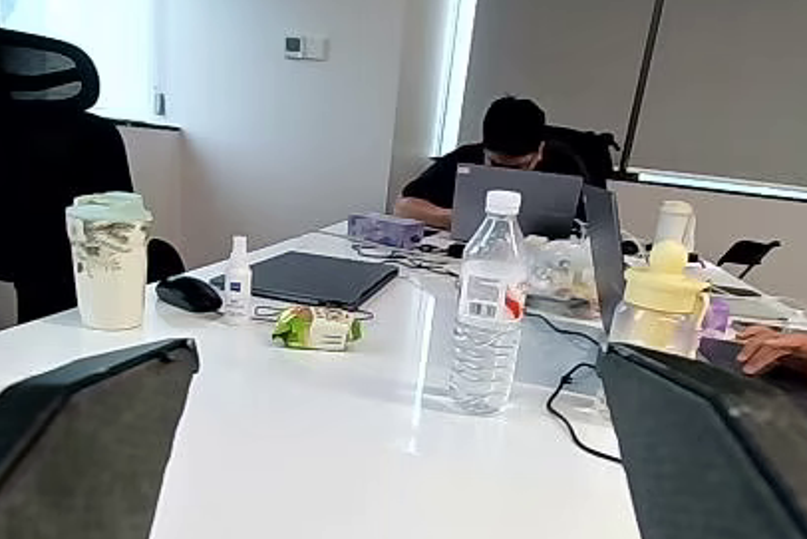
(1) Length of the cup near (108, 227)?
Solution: ~15.9cm.
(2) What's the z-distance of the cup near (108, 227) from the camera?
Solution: ~67.0cm.
